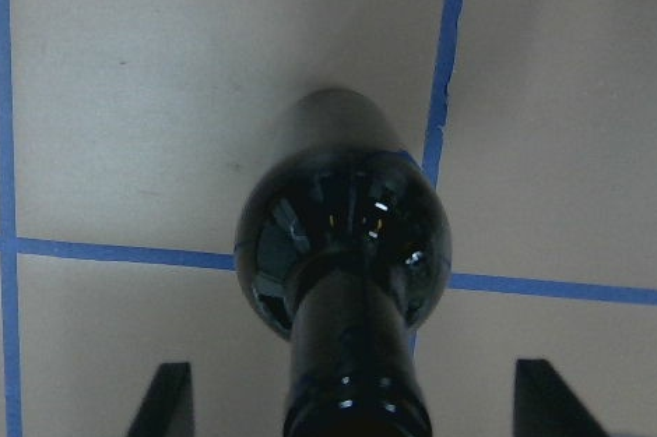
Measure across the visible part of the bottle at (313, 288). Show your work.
Physical size ≈ 6.5 cm
Endpoints: (242, 288), (443, 288)
Apparent size = 443 - 242 = 201 px
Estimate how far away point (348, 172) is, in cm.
20.4
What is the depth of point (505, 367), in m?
0.393
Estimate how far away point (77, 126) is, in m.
0.366
